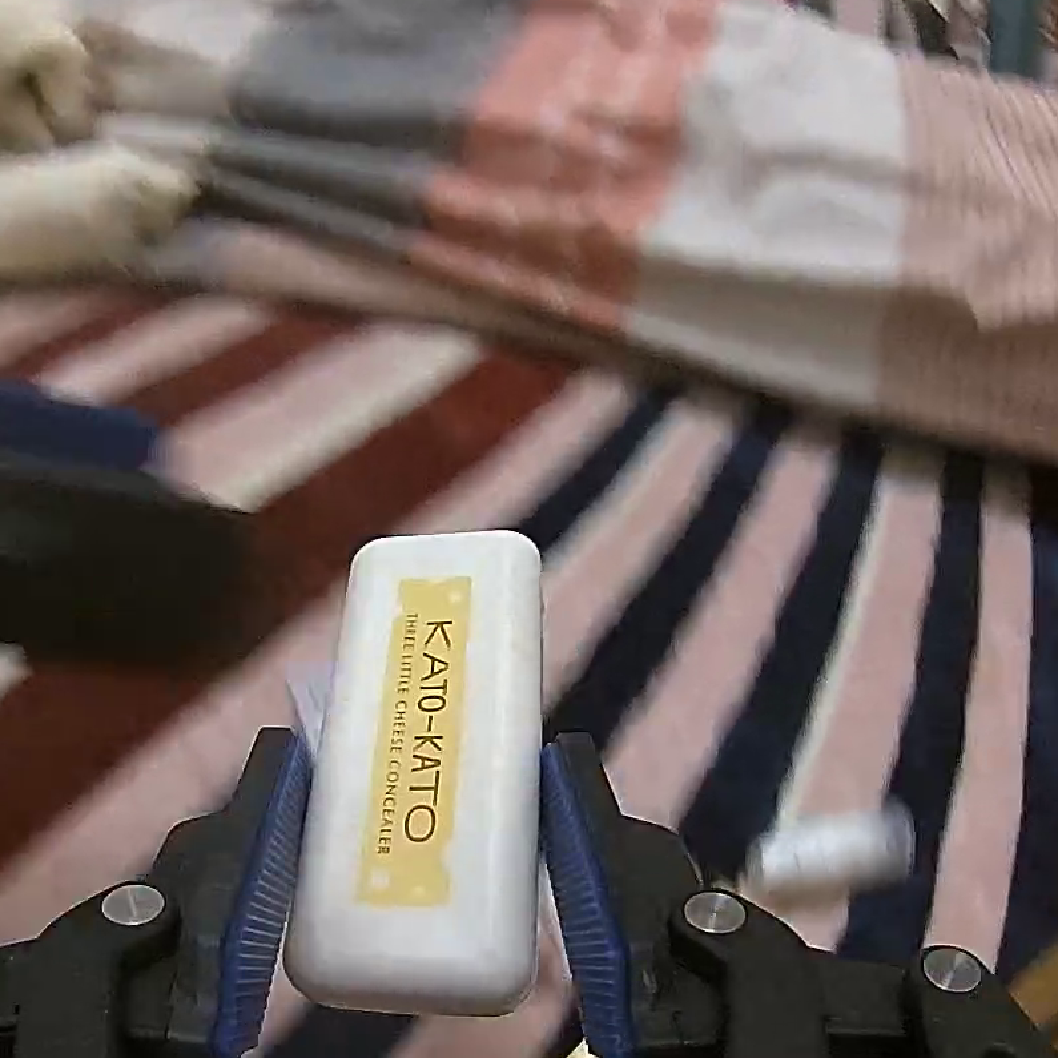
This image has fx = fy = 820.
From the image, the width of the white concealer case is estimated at 3.3 cm.
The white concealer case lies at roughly 11.4 cm from the camera.
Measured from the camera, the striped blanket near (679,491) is 42.9 cm away.
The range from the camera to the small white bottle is 24.1 cm.
